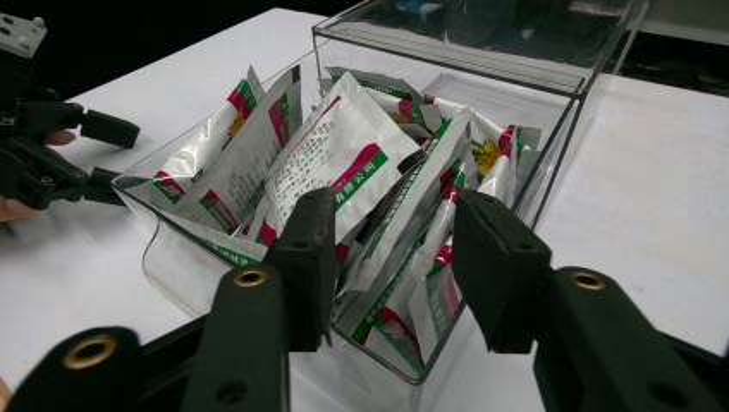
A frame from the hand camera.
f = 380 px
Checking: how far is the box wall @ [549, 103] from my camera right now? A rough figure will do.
It's 17 centimeters away.

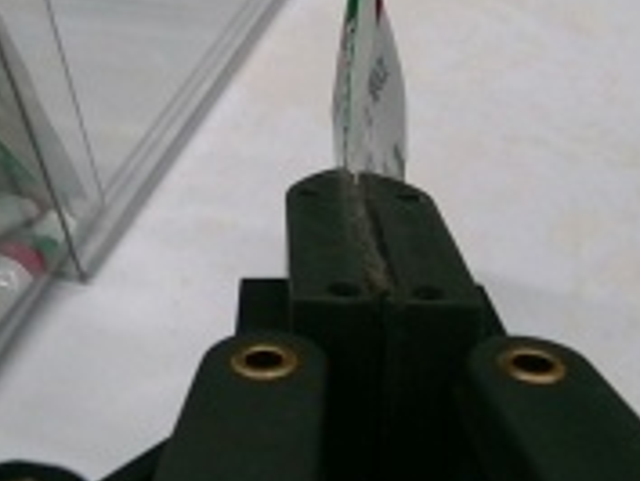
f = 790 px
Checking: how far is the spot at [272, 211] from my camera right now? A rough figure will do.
It's 25 centimeters away.

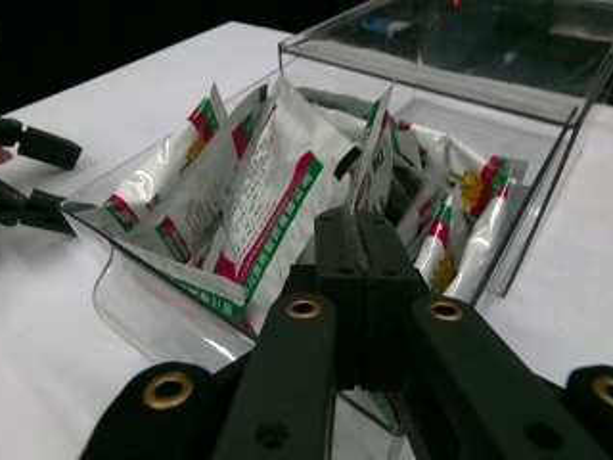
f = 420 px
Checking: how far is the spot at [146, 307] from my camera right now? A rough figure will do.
It's 13 centimeters away.

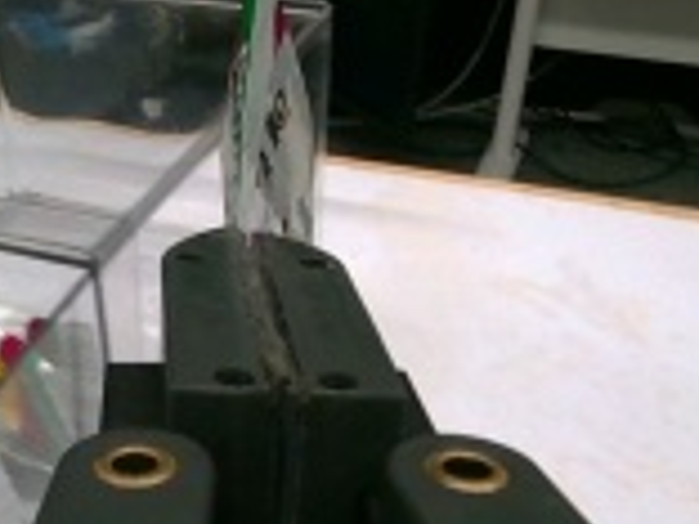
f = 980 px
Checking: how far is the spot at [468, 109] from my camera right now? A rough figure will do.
It's 212 centimeters away.

